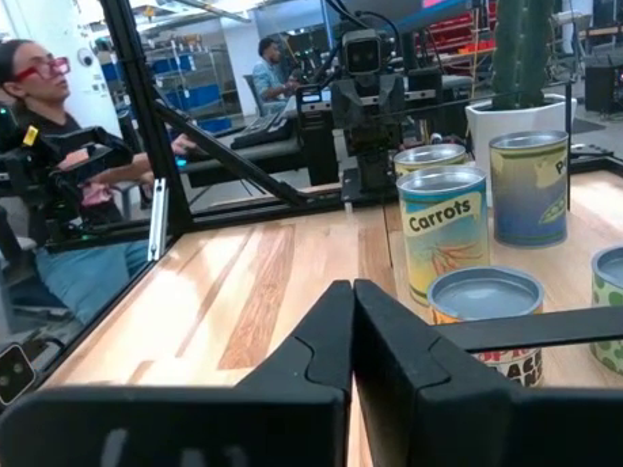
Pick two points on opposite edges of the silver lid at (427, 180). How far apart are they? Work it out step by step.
Physical size ≈ 6.8 cm
Edges: (396, 183), (484, 175)
Apparent size = √((484 − 396)² + (183 − 175)²) = 88 px
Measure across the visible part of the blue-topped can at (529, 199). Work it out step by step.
Physical size ≈ 11.1 cm
Edges: (528, 132), (531, 246)
Apparent size = √((531 − 528)² + (246 − 132)²) = 114 px
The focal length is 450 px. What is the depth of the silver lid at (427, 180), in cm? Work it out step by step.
Depth = focal length × physical size ÷ apparent size = 450 × 6.8 ÷ 88 = 34.8 cm
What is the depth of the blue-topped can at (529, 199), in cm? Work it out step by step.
Depth = focal length × physical size ÷ apparent size = 450 × 11.1 ÷ 114 = 43.8 cm
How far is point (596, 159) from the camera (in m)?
0.725
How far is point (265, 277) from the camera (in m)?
0.572
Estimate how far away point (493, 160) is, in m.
0.425
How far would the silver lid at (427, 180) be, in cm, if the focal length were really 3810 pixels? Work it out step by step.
Depth = focal length × physical size ÷ apparent size = 3810 × 6.8 ÷ 88 = 294.4 cm
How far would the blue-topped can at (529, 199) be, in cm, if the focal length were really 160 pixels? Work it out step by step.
Depth = focal length × physical size ÷ apparent size = 160 × 11.1 ÷ 114 = 15.6 cm
